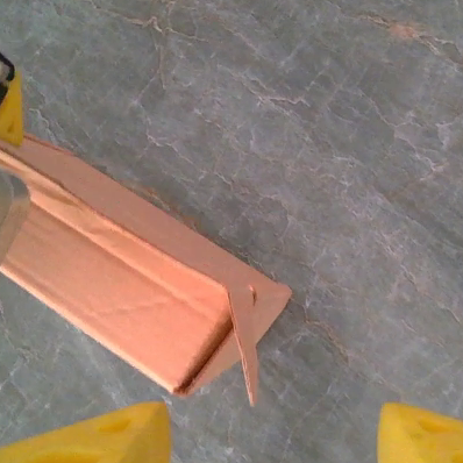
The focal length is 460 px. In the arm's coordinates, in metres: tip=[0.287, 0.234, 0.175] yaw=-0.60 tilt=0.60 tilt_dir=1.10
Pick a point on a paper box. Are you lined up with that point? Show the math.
Paper box: at (130, 275)
Spot straight below the gripper: (300, 357)
Offset right in the picture ≈ -0.050 m
Offset up in the picture ≈ 0.035 m
Picture right, in the arm's axes = (cos(yaw), sin(yaw)) = (cos(-0.60), sin(-0.60)) = (0.825, -0.565)
Picture up, in the arm's axes = (-sin(yaw), cos(yaw)) = (0.565, 0.825)
Move = offset right × picture right + offset up × picture up = -0.050 × (0.825, -0.565) + 0.035 × (0.565, 0.825) = (-0.021, 0.057) m
Target = tip + move = (0.287, 0.234) + (-0.021, 0.057) = (0.266, 0.291) m
Distance to move = √((-0.021)² + 0.057²) = 0.061 m
Lined up (within 0.02 m)? 0.061 ≥ 0.02, so no
